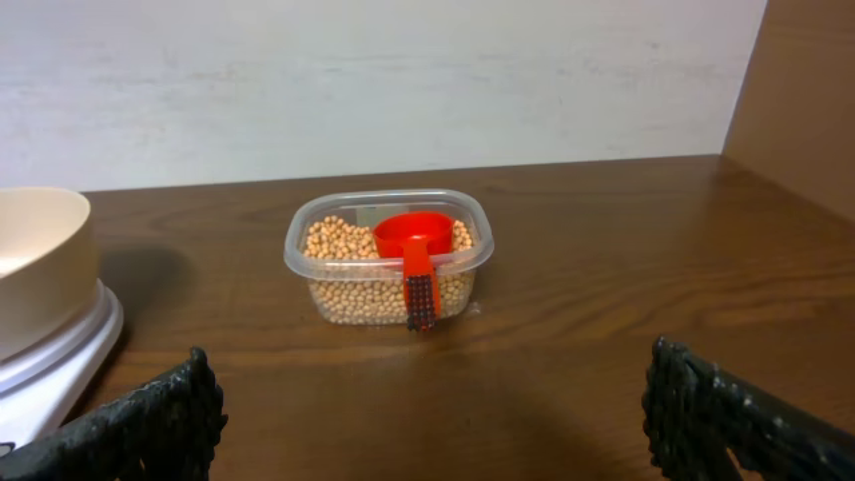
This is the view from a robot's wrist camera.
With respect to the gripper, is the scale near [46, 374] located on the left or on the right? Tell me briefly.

The scale near [46, 374] lies to the gripper's left.

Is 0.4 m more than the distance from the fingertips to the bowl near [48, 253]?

yes

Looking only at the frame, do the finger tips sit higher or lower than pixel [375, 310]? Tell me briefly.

In the frame, the finger tips appear lower than pixel [375, 310].

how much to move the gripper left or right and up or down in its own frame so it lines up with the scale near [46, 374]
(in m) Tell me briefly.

It's 0.246 m left and 0.126 m down.

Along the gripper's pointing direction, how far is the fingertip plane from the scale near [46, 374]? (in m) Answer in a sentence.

For the fingertips to be even with the scale near [46, 374], the arm must advance 0.144 m.

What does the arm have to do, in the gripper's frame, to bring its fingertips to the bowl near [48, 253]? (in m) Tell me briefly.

Go 0.228 m left, 0.045 m down and 0.160 m forward.

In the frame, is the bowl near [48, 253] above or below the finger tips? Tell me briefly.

In the frame, the bowl near [48, 253] is above the finger tips.

